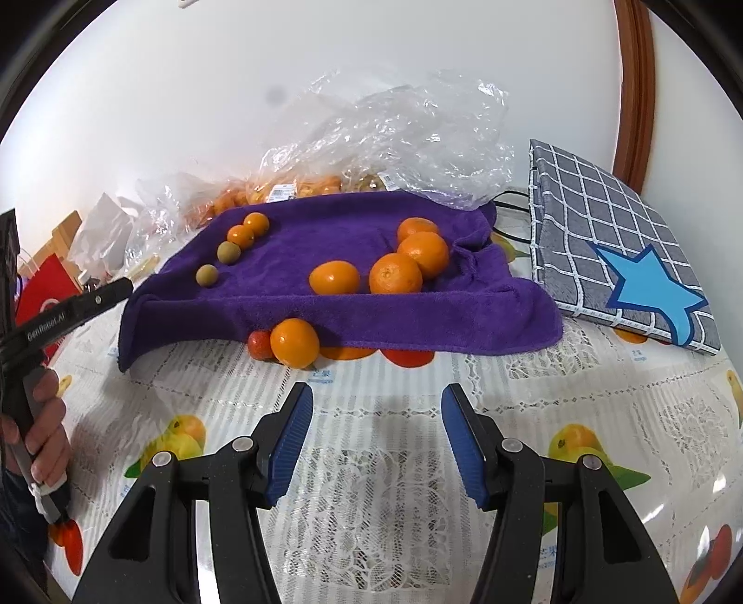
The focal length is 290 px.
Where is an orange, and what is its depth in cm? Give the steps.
Location: (395, 273)
Edges: (369, 273), (420, 273)
Span in the image = 420 - 369 = 51 px
Actual span ≈ 3.7 cm
Distance = focal length * actual span / span in the image = 290 * 3.7 / 51 = 21.0 cm
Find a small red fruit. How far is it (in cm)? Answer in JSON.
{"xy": [259, 340], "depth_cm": 18.4}
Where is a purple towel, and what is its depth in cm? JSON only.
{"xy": [476, 309], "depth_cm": 17.1}
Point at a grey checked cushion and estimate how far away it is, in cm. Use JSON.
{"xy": [579, 206], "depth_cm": 27.2}
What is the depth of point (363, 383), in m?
0.176
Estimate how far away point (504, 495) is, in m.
0.061
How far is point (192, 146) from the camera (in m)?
0.428
